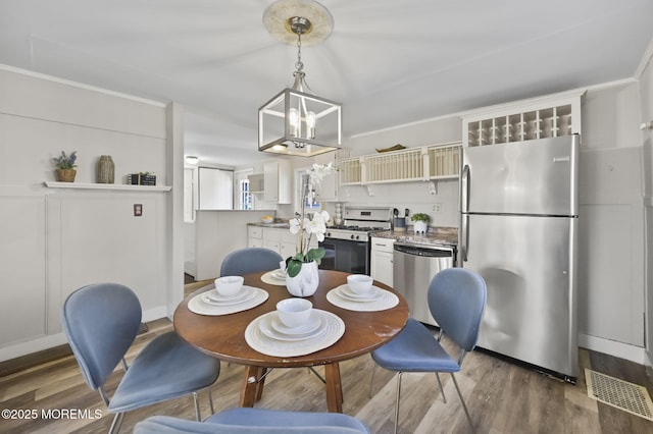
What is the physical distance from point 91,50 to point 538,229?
11.3ft

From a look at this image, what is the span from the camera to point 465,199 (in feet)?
7.86

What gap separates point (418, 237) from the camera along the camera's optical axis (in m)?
2.91

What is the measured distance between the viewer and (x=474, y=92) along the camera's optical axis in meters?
2.56

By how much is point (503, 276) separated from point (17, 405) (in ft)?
11.2

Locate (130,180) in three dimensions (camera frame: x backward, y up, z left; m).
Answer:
(-2.79, 0.37, 1.98)

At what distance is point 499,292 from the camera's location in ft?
7.29

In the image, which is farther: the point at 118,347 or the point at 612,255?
the point at 612,255

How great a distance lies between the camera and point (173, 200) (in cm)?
300

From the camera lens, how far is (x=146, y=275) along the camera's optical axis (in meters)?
2.95

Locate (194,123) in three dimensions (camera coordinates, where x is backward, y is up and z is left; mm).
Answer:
(-3705, 1249, 1767)

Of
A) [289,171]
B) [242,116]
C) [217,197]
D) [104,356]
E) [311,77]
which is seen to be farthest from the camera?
[217,197]

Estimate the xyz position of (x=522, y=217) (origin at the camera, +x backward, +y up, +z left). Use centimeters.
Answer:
(-212, 0, -150)

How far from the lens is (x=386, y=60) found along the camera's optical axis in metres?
2.02

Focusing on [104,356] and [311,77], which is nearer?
[104,356]

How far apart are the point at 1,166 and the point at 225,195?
520 centimetres

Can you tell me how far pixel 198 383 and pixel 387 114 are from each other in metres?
3.04

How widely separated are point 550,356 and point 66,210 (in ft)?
13.5

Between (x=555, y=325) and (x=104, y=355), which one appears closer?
(x=104, y=355)

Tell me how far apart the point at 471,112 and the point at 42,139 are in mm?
3820

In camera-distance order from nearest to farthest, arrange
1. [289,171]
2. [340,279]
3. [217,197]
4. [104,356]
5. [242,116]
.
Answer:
1. [104,356]
2. [340,279]
3. [242,116]
4. [289,171]
5. [217,197]

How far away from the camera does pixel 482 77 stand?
2279 mm

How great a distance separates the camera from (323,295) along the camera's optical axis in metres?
1.51
